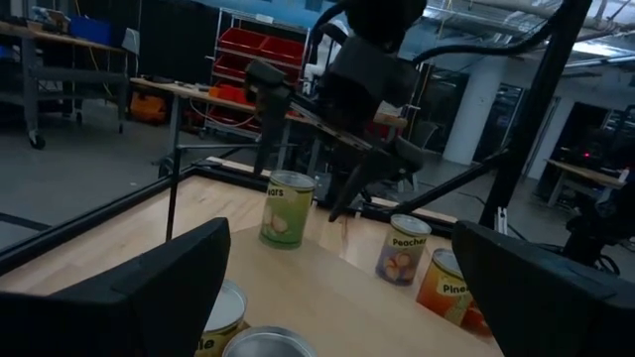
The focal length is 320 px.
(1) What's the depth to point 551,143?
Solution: 5.02 metres
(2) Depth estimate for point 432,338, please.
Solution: 0.36 metres
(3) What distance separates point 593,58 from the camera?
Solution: 4.59 metres
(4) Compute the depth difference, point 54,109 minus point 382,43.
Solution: 3.35 metres
